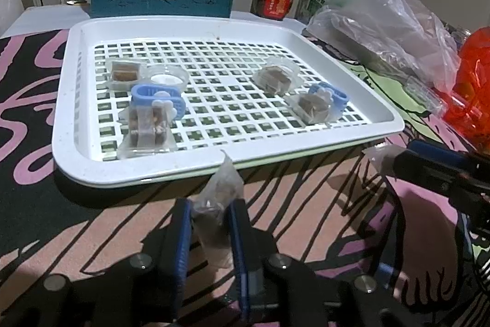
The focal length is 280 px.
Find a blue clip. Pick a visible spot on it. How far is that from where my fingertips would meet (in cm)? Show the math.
Where the fingertips would meet: at (209, 207), depth ≈ 13.1 cm
Blue clip: at (143, 94), depth ≈ 21.3 cm
Ahead = object depth - fingertip depth = 21.3 - 13.1 = 8.2 cm
Right of the fingertips ≈ -5.1 cm
Down from the fingertips ≈ -6.5 cm
Total distance = sqrt(ahead^2 + right^2 + down^2) = sqrt(8.2^2 + (-5.1)^2 + (-6.5)^2) = 11.6 cm
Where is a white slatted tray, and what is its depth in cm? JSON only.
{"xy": [230, 116], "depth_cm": 23.5}
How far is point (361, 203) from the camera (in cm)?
19.7
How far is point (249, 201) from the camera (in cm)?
18.4
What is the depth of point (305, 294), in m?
0.064
